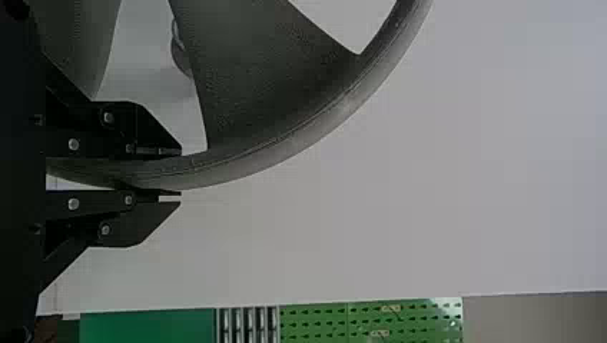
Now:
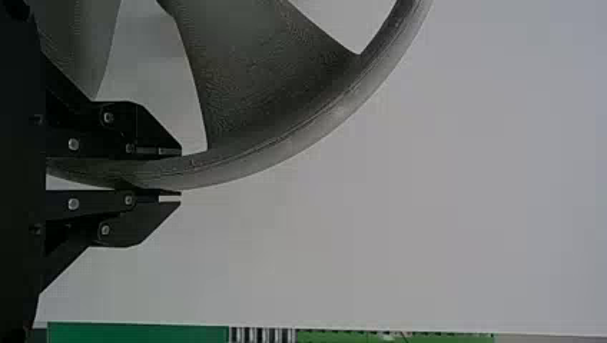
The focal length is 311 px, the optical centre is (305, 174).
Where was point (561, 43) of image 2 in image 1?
[463, 85]
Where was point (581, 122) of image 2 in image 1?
[480, 139]
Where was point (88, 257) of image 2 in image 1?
[115, 258]
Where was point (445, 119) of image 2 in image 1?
[386, 140]
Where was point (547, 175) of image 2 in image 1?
[460, 178]
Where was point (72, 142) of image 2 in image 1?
on the gripper
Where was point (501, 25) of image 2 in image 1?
[421, 72]
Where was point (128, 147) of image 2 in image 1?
on the gripper
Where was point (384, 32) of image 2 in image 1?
on the gripper
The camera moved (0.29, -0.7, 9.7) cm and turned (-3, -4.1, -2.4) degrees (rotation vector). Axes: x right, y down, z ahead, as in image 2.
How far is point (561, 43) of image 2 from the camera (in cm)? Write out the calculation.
Match in image 1: (463, 85)
Lens distortion: small
Corrected for the turn = (463, 85) rotated by (3, 4.1, 2.4) degrees = (499, 71)
Disparity in x = 499 - 561 = -62 px
Pixels from centre = 499 - 305 = 194 px
Depth = (focal length * move right - pixels from centre * move ahead) / disparity = (311 * 0.29 - 194 * 9.7) / (-62) = (90.19 - 1881.8) / (-62) = -1791.61 / (-62) = 28.9 cm
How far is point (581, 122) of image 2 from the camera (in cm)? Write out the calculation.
Match in image 1: (480, 139)
Lens distortion: small
Corrected for the turn = (480, 139) rotated by (3, 4.1, 2.4) degrees = (514, 129)
Disparity in x = 514 - 581 = -67 px
Pixels from centre = 514 - 305 = 209 px
Depth = (focal length * move right - pixels from centre * move ahead) / disparity = (311 * 0.29 - 209 * 9.7) / (-67) = (90.19 - 2027.3) / (-67) = -1937.11 / (-67) = 28.9 cm
